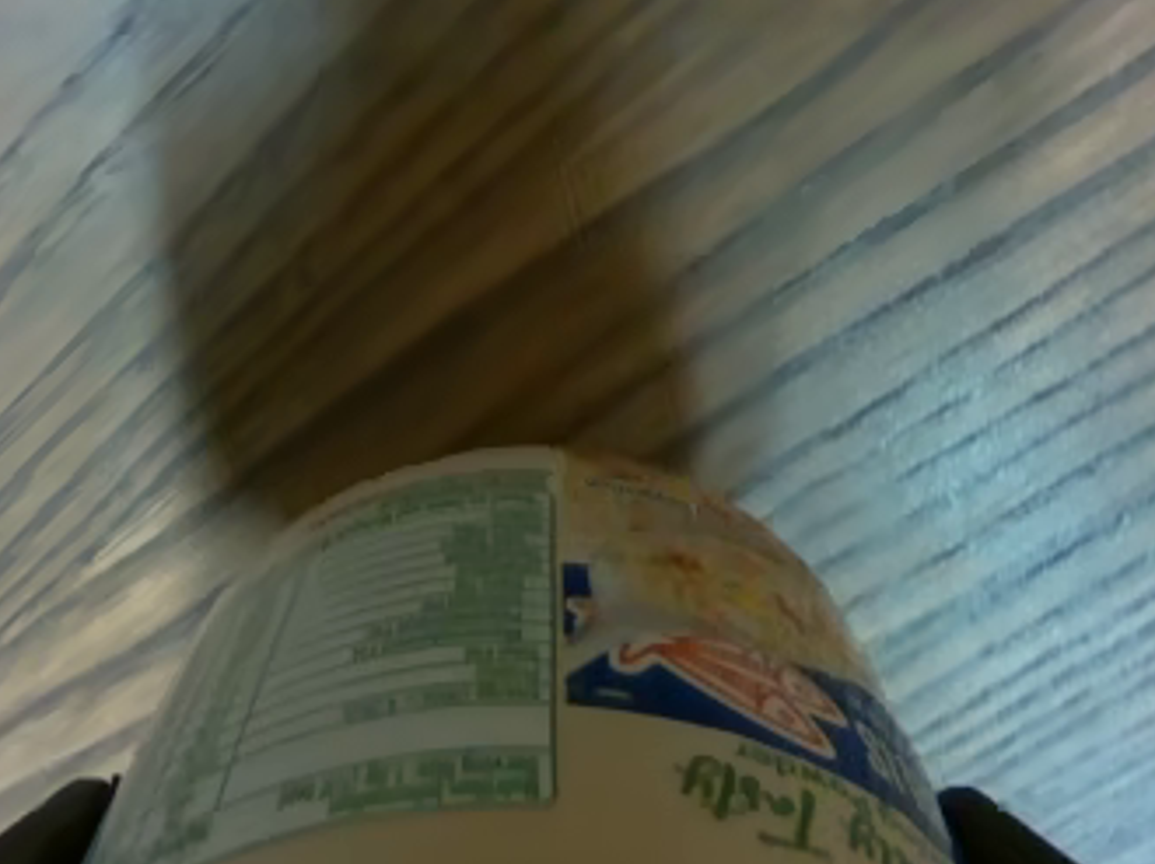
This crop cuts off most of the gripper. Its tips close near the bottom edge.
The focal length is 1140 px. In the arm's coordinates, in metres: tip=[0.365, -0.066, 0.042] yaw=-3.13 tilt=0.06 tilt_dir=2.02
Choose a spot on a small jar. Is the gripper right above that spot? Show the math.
Small jar: at (484, 676)
Where the gripper would land: (530, 534)
Error right in the image ≈ -0.003 m
Error up in the image ≈ 0.027 m, ignoring height (the point only appears below the landing spot because of the viewpoint)
Image right, in the arm's axes = (cos(yaw), sin(yaw)) = (cos(-3.13), sin(-3.13)) = (-1.000, -0.012)
Image up, in the arm's axes = (-sin(yaw), cos(yaw)) = (0.012, -1.000)
Move = error right · image right + error up · image up = -0.003 · (-1.000, -0.012) + 0.027 · (0.012, -1.000) = (0.003, -0.027) m
Target = tip + move = (0.365, -0.066) + (0.003, -0.027) = (0.368, -0.093) m
Distance to move = √(0.003² + (-0.027)²) = 0.027 m
Lined up (within 0.02 m)? 0.027 ≥ 0.02, so no
